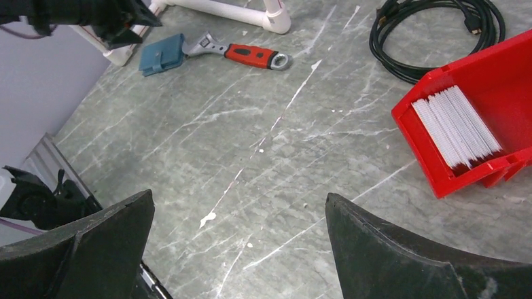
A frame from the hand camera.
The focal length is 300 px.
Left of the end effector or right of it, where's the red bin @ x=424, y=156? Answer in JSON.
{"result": "right"}
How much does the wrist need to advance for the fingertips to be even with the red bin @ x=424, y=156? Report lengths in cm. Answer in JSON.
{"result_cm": 13.4}
